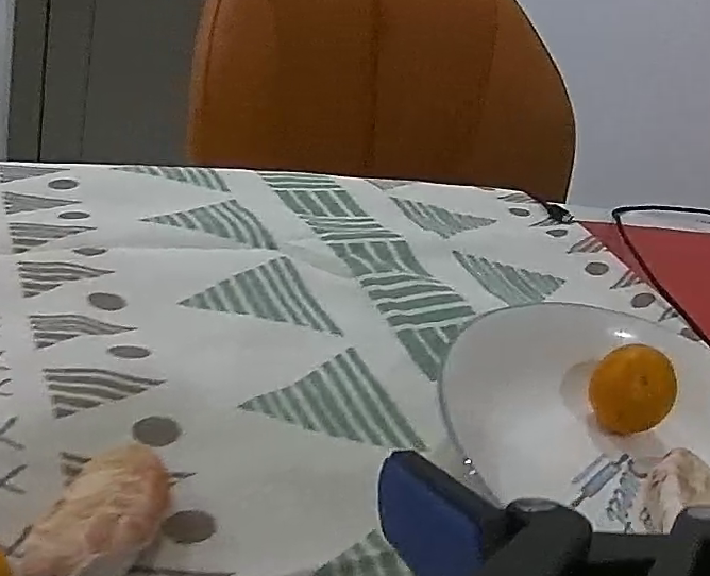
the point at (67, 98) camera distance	159.5 centimetres
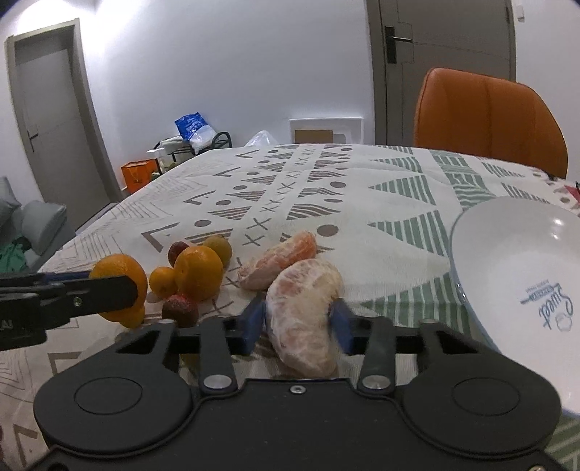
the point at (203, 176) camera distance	40.1 centimetres
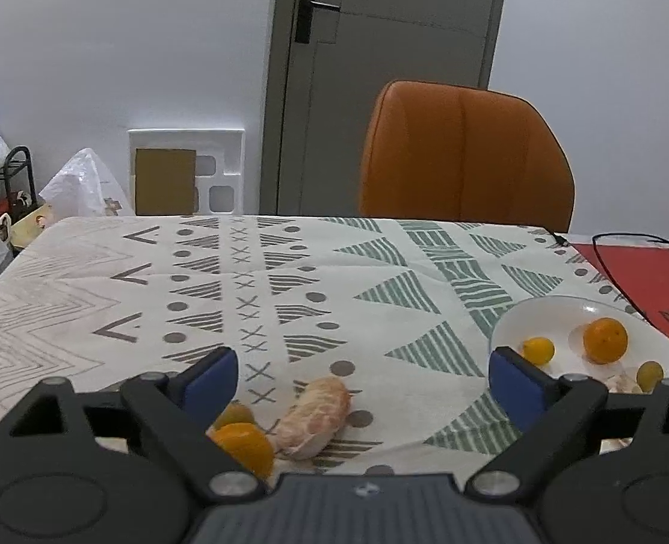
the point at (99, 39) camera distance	133.4 centimetres
